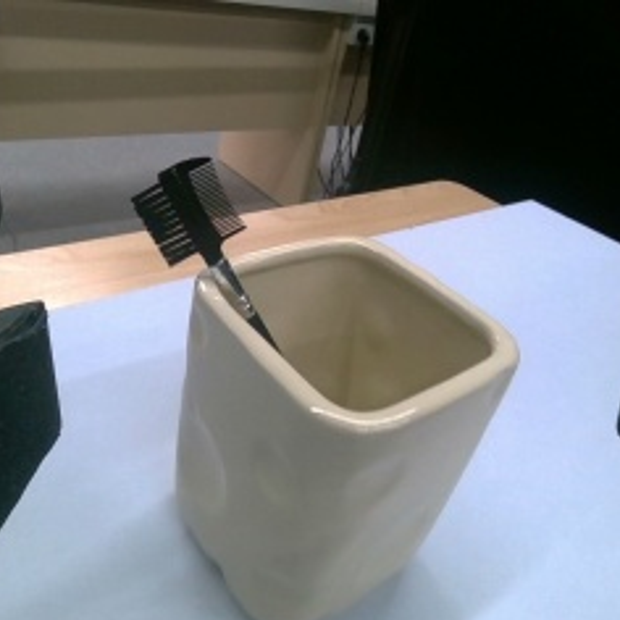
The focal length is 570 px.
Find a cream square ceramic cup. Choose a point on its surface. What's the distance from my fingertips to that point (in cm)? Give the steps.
Where the fingertips would meet: at (329, 325), depth ≈ 11.2 cm
Cream square ceramic cup: at (340, 434), depth ≈ 13.5 cm
Ahead = object depth − fingertip depth = 13.5 − 11.2 = 2.3 cm
Right of the fingertips ≈ 0.5 cm
Down from the fingertips ≈ 2.6 cm
Straight-line distance = √(ahead² + right² + down²) = √(2.3² + 0.5² + 2.6²) = 3.5 cm
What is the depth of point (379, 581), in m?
0.208
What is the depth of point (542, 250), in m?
0.504
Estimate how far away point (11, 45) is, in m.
1.303
